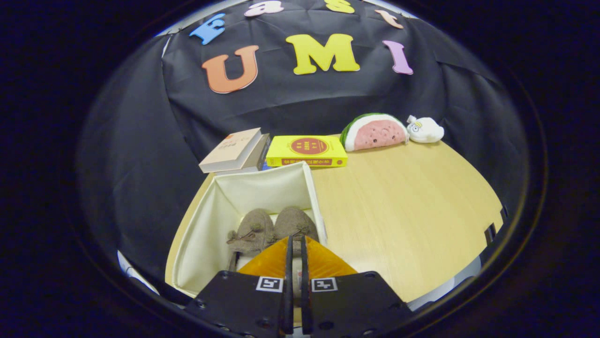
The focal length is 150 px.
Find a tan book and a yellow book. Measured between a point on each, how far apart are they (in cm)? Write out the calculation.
Tan book: pixel (232, 151), depth ≈ 45.6 cm
Yellow book: pixel (310, 151), depth ≈ 49.7 cm
Offset across the image ≈ 25.7 cm
Depth offset = 49.7 - 45.6 = 4.1 cm
Straight-line distance = √(offset across the image² + depth offset²) = √(25.7² + 4.1²) = 26.0 cm
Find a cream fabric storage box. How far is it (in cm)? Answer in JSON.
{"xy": [213, 226], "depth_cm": 21.4}
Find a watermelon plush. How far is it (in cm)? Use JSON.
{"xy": [375, 132], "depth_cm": 50.3}
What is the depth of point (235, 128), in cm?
75.1
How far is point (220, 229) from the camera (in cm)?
23.0
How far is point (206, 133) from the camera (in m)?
0.744
